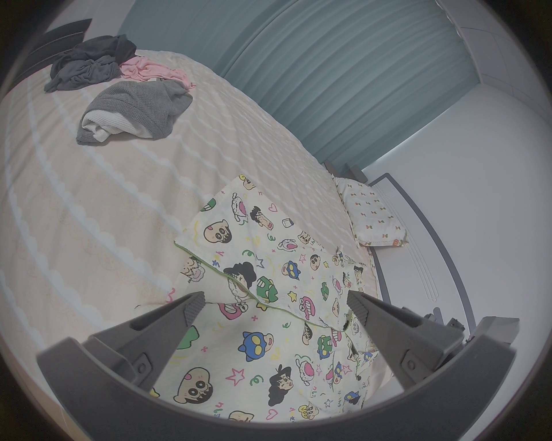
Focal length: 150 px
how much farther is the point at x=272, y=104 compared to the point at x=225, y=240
0.923 meters
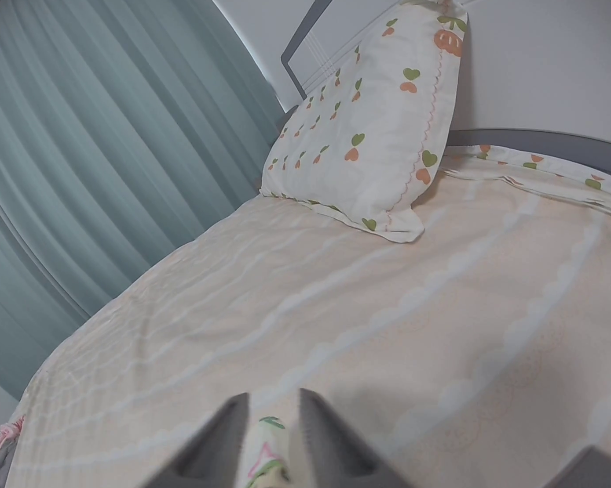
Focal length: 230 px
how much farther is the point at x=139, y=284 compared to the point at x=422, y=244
0.467 meters
